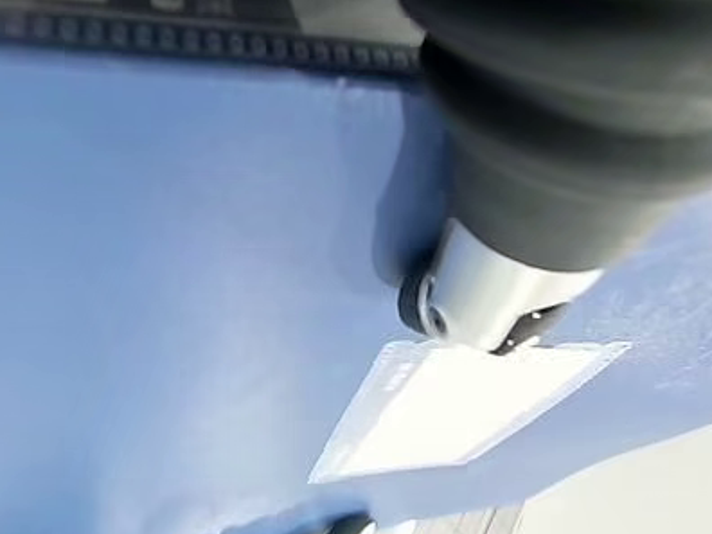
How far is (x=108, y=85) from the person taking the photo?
61 millimetres

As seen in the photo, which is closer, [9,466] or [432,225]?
[432,225]

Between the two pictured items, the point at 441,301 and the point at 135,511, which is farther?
the point at 135,511

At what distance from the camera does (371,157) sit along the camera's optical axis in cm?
7.8

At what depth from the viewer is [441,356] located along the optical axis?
13.0 centimetres

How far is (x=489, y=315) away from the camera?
0.301ft

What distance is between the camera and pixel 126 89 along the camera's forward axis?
62 mm

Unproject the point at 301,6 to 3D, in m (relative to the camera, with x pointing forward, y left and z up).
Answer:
(0.074, 0.007, 0.035)

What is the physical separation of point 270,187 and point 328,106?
1.5cm

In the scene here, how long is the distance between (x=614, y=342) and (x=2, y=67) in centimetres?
14.6

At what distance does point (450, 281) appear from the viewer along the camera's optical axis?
0.092m

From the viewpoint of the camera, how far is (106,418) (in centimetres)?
11.3

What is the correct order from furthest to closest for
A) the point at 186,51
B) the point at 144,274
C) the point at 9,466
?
the point at 9,466 > the point at 144,274 > the point at 186,51

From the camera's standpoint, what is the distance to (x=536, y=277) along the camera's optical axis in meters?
0.084

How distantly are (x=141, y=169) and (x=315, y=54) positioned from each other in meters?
0.027

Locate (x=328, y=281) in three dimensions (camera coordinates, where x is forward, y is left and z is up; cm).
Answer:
(9.7, 0.5, -0.2)

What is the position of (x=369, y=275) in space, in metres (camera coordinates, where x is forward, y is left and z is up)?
(0.099, -0.002, -0.001)

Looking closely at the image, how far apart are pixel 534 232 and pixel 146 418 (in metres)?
0.088

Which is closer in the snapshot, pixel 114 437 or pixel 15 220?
pixel 15 220

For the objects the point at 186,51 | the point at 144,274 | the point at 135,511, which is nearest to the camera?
the point at 186,51

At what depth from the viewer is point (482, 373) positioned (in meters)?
0.145

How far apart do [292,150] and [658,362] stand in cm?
14.1

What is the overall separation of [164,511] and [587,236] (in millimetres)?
147
